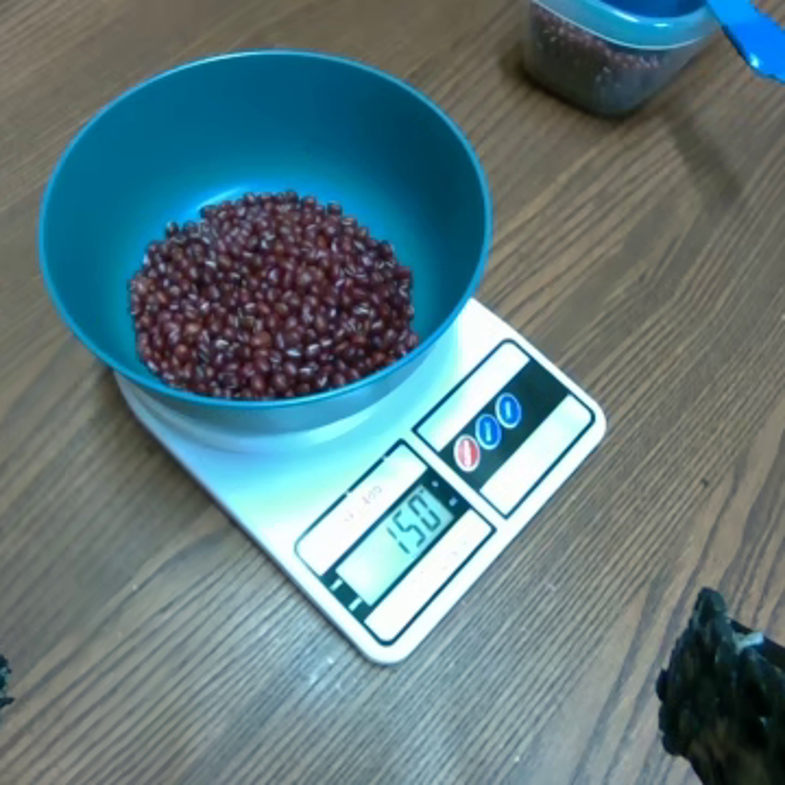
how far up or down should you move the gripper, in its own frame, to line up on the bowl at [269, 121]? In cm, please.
up by 4.2 centimeters
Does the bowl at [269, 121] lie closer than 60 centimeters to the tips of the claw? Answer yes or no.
yes
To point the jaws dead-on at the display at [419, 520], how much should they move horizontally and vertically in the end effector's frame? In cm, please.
right by 3.1 centimeters and down by 10.7 centimeters
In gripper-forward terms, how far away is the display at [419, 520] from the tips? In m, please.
around 0.174 meters
